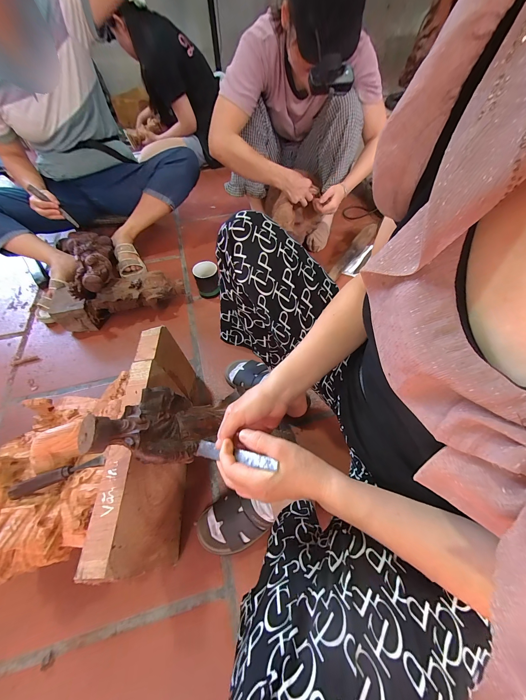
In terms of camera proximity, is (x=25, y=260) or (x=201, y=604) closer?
(x=201, y=604)

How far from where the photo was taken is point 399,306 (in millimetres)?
174

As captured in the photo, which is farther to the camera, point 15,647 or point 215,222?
point 215,222

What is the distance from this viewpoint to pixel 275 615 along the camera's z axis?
0.881 ft

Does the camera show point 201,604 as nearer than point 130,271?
Yes

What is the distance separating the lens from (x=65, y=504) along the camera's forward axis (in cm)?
41.6

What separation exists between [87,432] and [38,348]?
2.142 ft

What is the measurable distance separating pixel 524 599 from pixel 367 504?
15.4 centimetres

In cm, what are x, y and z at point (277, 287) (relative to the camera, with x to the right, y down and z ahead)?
(2.3, -9.8, 40.5)

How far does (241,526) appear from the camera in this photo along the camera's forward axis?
0.469 metres

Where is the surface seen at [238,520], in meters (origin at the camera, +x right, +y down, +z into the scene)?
(-0.044, 0.313, 0.470)

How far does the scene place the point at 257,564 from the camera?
0.486 meters

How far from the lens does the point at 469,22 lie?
0.437 feet

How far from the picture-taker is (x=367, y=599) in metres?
0.250

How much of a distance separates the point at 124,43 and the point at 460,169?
6.613 feet

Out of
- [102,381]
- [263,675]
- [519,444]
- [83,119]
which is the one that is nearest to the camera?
[519,444]

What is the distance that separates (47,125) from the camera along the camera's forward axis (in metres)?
0.793

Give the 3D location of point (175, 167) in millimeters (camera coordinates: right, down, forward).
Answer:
(-302, -632, 888)

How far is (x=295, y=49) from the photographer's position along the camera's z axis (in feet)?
2.085

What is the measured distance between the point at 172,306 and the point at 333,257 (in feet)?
2.113

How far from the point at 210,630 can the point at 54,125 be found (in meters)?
1.356

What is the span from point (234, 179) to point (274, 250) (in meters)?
0.666

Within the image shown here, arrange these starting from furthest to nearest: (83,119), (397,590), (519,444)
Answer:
1. (83,119)
2. (397,590)
3. (519,444)
